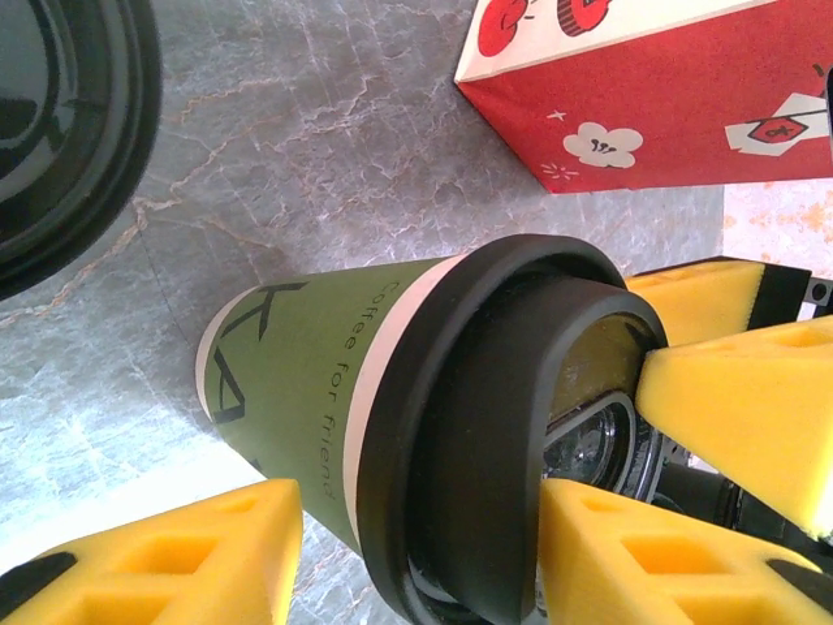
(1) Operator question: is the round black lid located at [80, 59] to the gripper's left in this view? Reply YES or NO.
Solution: YES
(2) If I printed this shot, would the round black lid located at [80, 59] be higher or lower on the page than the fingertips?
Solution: higher
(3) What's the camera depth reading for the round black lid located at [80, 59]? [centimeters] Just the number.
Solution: 9.2
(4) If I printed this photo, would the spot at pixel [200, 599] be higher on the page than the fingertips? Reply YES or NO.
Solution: NO
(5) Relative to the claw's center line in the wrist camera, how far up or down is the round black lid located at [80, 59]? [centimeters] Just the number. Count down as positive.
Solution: -7.3
